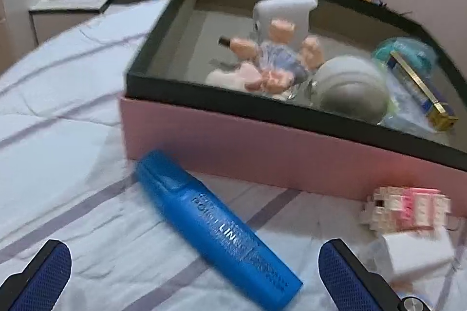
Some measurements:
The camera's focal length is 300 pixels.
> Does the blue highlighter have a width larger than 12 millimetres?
Yes
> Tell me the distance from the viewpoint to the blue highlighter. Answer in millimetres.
Around 131 millimetres.
